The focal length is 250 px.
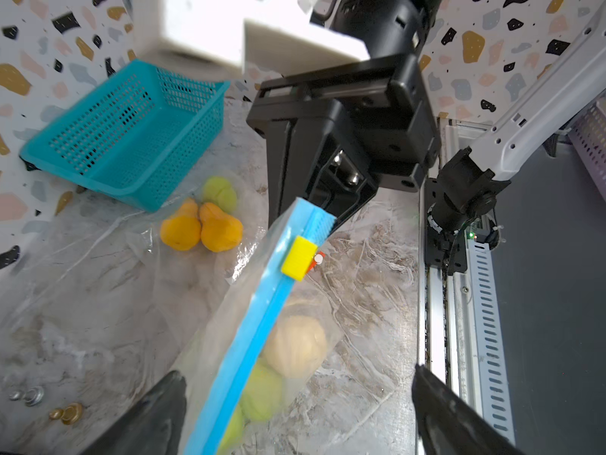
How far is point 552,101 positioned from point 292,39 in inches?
14.36

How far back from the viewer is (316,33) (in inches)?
4.27

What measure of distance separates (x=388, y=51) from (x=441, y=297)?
40.7 centimetres

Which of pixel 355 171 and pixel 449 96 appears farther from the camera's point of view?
pixel 449 96

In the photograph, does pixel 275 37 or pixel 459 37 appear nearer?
pixel 275 37

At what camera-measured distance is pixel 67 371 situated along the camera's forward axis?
0.372m

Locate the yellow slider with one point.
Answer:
[298,258]

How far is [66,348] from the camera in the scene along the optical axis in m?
0.389

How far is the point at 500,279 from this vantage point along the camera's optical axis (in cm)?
45.5

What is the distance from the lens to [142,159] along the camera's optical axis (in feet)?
1.970

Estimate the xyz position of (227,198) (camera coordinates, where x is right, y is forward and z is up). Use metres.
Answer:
(-0.142, 0.479, 0.049)

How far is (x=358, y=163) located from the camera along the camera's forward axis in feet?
0.475

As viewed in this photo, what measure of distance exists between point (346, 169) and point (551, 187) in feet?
2.179

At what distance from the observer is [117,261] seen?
465mm

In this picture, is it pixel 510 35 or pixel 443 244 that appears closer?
pixel 443 244

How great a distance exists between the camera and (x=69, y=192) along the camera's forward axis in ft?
1.806

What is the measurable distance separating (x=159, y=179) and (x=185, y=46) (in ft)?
1.545

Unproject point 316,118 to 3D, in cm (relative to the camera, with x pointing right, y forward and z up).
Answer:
(0.7, 12.9, 5.0)
